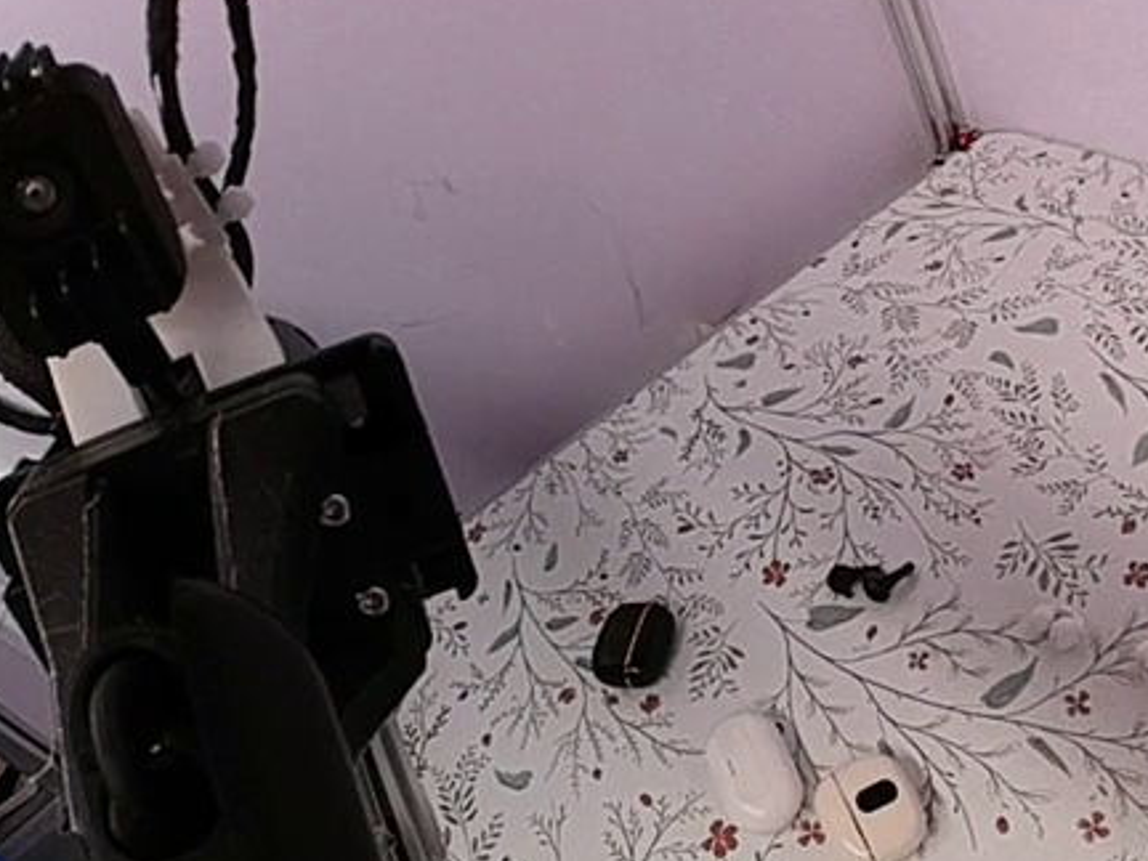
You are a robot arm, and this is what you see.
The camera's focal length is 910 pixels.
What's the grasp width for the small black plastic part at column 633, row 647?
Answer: Maybe 0.044 metres.
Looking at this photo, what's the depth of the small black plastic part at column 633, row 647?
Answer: The camera is 0.501 metres from the small black plastic part at column 633, row 647.
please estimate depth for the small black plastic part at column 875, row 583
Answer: Somewhere near 0.458 metres.
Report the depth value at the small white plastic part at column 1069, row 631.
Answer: 0.384 metres.
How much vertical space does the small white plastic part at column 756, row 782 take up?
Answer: It stands 0.025 metres high.
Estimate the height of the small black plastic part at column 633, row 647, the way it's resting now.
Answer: Its top is 0.024 metres up.
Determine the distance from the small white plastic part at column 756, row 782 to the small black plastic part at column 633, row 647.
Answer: My estimate is 0.119 metres.
